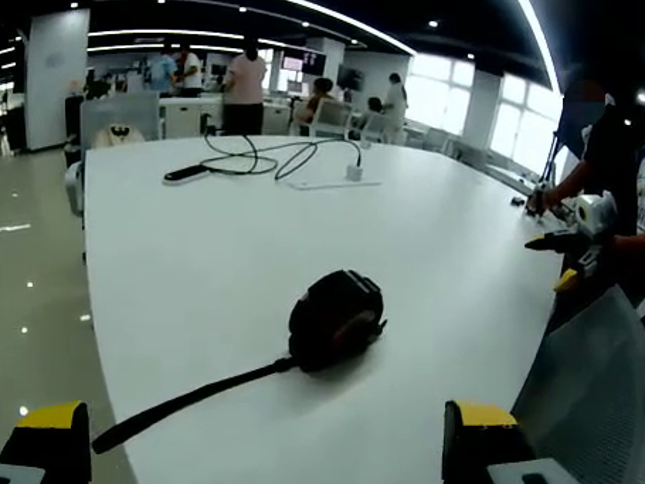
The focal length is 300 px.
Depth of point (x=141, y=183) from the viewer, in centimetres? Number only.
55.8
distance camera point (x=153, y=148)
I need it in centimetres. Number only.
81.2
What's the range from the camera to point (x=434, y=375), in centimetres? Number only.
28.8
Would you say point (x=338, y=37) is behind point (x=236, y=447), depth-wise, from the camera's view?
Yes.
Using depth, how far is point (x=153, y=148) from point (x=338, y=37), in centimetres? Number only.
640.3
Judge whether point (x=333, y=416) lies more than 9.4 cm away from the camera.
Yes.
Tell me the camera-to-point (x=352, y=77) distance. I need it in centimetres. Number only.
558.6
